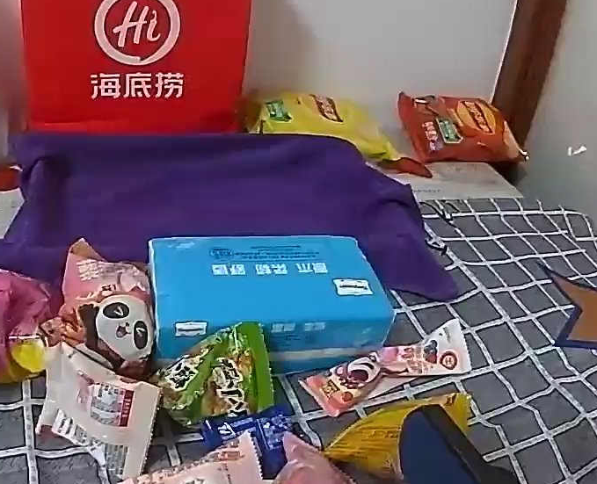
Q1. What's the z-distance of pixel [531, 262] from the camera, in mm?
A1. approx. 543 mm

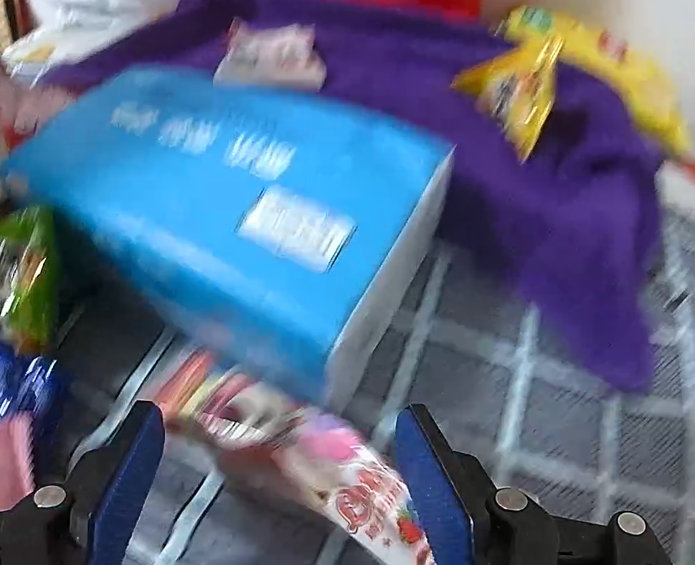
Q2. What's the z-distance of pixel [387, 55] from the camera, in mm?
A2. approx. 293 mm

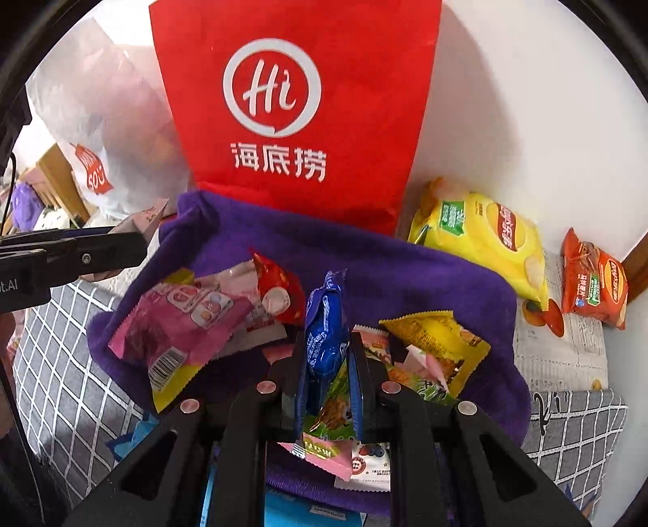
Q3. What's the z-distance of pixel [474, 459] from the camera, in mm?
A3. approx. 44 mm

